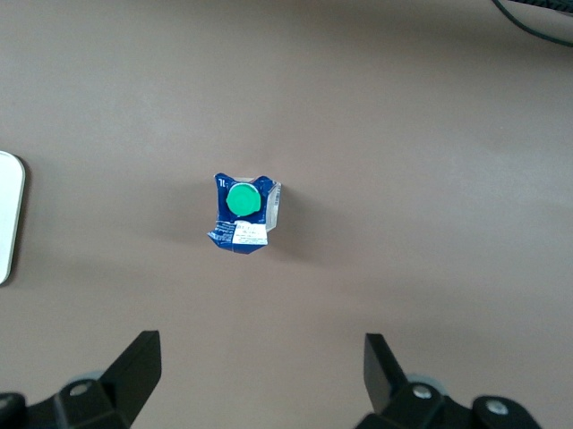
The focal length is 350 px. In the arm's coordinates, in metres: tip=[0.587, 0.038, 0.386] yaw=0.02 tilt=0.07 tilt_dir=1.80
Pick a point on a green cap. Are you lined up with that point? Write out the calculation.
Green cap: at (243, 198)
Going straight down, the gripper lands at: (283, 240)
Error right in the picture ~ -0.033 m
Error up in the picture ~ 0.068 m
Picture right, in the arm's axes = (cos(yaw), sin(yaw)) = (cos(0.02), sin(0.02)) = (1.000, 0.020)
Picture up, in the arm's axes = (-sin(yaw), cos(yaw)) = (-0.020, 1.000)
Move = error right * picture right + error up * picture up = -0.033 * (1.000, 0.020) + 0.068 * (-0.020, 1.000) = (-0.034, 0.067) m
Target = tip + move = (0.587, 0.038) + (-0.034, 0.067) = (0.553, 0.105) m
Distance to move = sqrt((-0.034)**2 + 0.067**2) = 0.075 m
Lined up (within 0.02 m)? 0.075 >= 0.02, so no
